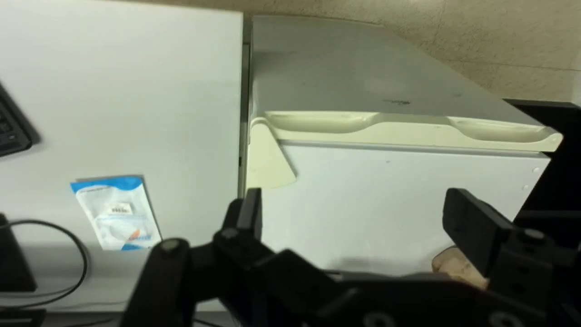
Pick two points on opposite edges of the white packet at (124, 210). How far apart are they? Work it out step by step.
Actual size ≈ 14.7 cm
Opposite edges: (89, 221), (151, 202)
Apparent size = √((151 − 89)² + (221 − 202)²) = 65 px
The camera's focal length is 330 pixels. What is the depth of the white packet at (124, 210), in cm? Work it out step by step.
Distance from the camera = focal length × actual size / apparent size = 330 × 14.7 / 65 = 74.6 cm
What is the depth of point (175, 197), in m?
0.702
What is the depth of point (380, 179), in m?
0.536
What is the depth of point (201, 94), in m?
0.581
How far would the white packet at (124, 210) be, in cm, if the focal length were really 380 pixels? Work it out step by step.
Distance from the camera = focal length × actual size / apparent size = 380 × 14.7 / 65 = 85.9 cm
